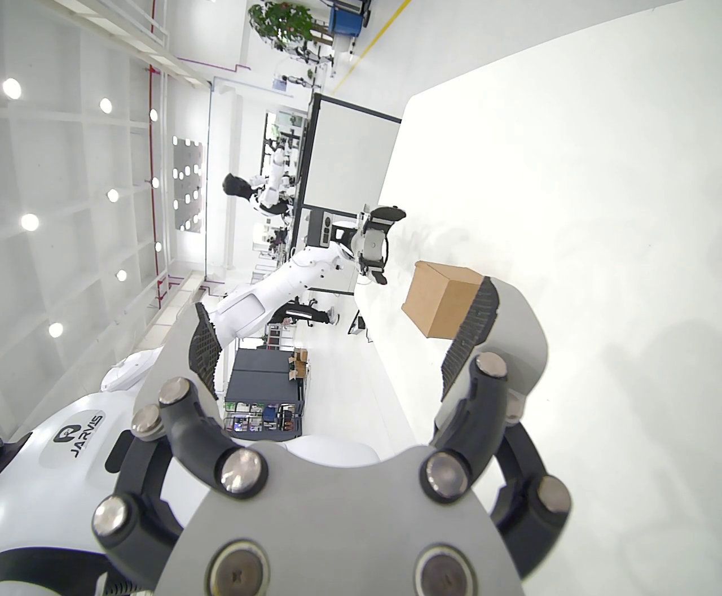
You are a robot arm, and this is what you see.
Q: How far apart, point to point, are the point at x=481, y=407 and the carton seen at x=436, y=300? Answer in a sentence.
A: The vector from the point at x=481, y=407 to the carton seen at x=436, y=300 has a length of 27.5cm.
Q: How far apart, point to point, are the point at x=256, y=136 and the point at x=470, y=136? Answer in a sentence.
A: The vector from the point at x=256, y=136 to the point at x=470, y=136 has a length of 709.3cm.
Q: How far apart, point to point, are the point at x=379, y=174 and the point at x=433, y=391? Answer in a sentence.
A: The vector from the point at x=379, y=174 to the point at x=433, y=391 has a length of 81.8cm.
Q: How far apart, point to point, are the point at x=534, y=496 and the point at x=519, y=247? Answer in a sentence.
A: The vector from the point at x=534, y=496 to the point at x=519, y=247 has a length of 31.2cm.
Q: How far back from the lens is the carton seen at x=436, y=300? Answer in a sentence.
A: The estimated depth of the carton seen at x=436, y=300 from the camera is 32.9cm.
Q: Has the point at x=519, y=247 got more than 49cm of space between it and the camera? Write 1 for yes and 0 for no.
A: 0
